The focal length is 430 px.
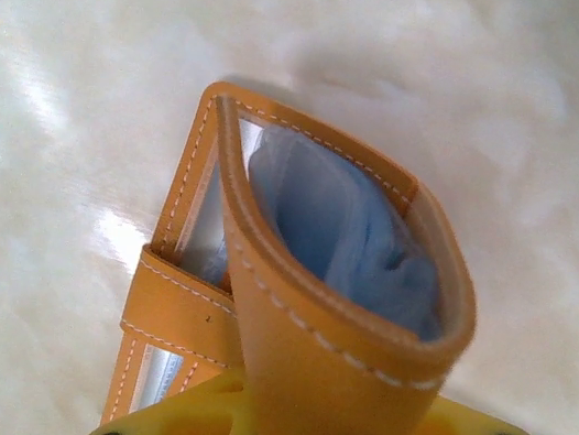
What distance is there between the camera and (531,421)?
11.4 cm

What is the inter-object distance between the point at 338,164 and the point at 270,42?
0.03 meters

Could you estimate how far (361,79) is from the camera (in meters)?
0.10

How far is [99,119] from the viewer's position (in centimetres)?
10.5

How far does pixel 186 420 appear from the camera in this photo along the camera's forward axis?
7.1 cm

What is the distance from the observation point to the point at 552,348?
0.359ft

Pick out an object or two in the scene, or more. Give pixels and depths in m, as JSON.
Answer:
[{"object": "orange stitched case", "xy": [323, 295], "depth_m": 0.046}]

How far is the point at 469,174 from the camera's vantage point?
102 millimetres

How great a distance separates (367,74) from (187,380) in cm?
8.4

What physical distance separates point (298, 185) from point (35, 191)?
0.07 meters

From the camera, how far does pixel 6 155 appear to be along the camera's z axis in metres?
0.11

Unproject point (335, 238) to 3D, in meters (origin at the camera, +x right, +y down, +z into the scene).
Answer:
(0.009, 0.004, 0.081)

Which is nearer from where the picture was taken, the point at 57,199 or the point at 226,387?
the point at 226,387

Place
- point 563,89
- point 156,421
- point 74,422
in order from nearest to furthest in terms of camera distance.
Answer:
point 156,421
point 563,89
point 74,422

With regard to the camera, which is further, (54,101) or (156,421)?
(54,101)

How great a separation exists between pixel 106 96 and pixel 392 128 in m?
0.07

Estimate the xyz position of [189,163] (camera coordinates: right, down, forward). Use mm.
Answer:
(-24, -13, 104)

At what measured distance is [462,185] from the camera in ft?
0.34
